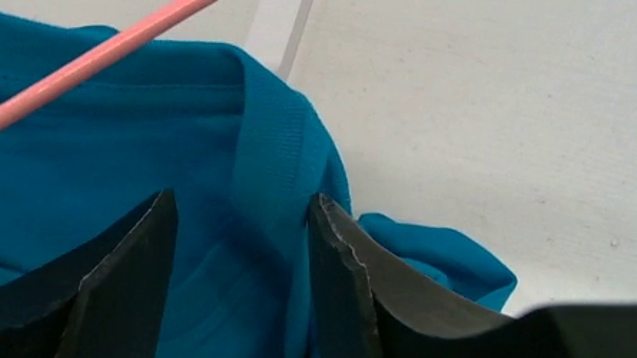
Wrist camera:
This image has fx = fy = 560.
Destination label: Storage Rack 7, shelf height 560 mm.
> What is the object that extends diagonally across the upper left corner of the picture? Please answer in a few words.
A thin, pinkish rod
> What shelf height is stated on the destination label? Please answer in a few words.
560 mm
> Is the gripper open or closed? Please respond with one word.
Open
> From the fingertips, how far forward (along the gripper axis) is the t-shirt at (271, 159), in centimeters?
0.9
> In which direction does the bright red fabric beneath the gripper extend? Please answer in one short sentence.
The fabric beneath the gripper is teal blue, not bright red.
